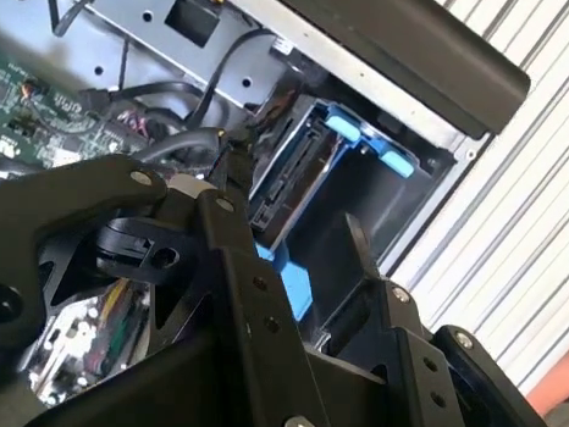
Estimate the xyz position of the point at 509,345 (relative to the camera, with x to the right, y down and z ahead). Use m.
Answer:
(0.211, 0.124, 0.453)

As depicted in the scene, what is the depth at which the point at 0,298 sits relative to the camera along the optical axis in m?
0.064

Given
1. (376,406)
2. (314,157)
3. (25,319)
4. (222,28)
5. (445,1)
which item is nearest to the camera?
(25,319)

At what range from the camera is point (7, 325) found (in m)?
0.060

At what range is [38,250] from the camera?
0.075 m

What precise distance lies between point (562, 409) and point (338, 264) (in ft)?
2.386

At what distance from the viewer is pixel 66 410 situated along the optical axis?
59mm

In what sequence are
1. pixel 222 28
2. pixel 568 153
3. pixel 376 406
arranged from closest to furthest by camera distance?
pixel 376 406
pixel 222 28
pixel 568 153

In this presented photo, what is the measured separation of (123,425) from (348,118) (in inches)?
7.14

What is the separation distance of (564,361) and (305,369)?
0.614 metres

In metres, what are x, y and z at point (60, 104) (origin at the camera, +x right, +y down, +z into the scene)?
(-0.155, -0.076, 0.331)

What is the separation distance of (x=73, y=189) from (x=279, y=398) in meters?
0.055

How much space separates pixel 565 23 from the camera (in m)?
0.371

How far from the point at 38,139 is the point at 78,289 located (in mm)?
282

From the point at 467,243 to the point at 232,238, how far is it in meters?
0.353

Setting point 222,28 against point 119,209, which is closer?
point 119,209

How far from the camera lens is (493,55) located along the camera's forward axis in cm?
20.9

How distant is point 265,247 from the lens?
238 mm

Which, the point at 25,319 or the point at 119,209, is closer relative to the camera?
the point at 25,319

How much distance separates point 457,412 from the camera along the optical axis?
8.3 cm

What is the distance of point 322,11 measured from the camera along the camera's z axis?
0.193 meters

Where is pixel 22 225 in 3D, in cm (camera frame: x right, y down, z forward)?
(-4.2, 0.2, 7.5)

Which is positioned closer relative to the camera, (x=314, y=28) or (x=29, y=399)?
(x=29, y=399)
